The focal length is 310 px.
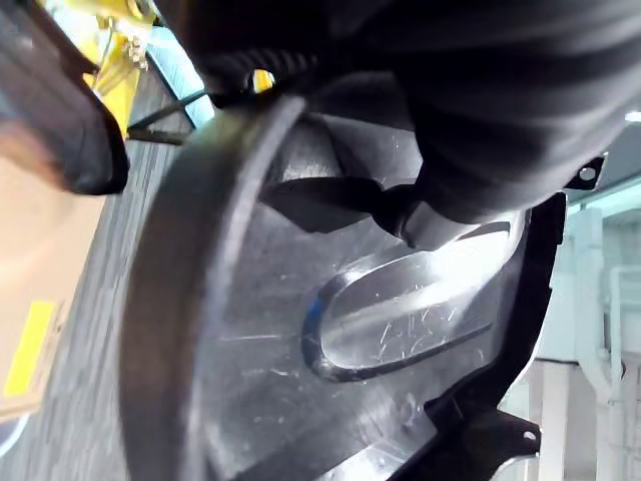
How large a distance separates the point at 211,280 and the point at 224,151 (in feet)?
0.10

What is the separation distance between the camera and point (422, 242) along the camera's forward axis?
10.7 cm

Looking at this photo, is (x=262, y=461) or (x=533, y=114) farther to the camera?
(x=262, y=461)

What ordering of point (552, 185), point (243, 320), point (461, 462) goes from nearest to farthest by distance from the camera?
point (552, 185) → point (243, 320) → point (461, 462)

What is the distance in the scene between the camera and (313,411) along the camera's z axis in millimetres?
208

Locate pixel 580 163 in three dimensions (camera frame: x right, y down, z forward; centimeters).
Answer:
(5.1, -1.9, 6.1)

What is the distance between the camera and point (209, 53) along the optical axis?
70mm

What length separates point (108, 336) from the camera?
132.3 cm

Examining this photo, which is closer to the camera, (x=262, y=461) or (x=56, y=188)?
(x=262, y=461)

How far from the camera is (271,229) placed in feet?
0.35

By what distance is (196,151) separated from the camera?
0.08 m

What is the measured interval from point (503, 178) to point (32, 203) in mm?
478

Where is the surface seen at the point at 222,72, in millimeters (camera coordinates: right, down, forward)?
(-25, -45, 75)

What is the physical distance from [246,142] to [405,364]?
0.16 m

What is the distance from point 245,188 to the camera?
0.220ft

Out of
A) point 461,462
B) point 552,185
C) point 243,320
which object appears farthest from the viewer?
point 461,462

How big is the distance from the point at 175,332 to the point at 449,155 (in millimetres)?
68

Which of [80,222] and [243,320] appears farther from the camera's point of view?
[80,222]

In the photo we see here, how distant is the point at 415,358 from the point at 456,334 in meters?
0.04

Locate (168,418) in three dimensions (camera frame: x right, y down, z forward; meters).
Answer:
(-0.033, 0.033, 0.066)

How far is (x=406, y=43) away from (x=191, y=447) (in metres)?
0.12

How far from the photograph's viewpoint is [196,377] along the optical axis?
0.09 meters

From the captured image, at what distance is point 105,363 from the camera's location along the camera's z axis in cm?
133.2
